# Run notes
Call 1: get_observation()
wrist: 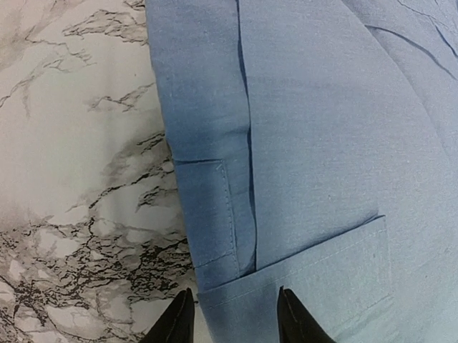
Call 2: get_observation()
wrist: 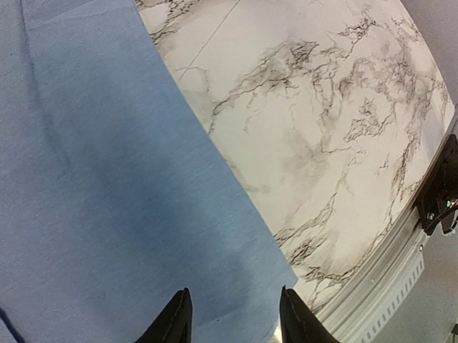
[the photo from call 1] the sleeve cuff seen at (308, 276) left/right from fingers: right: 3.7 cm
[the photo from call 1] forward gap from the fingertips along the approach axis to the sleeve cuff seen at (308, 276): 1.8 cm
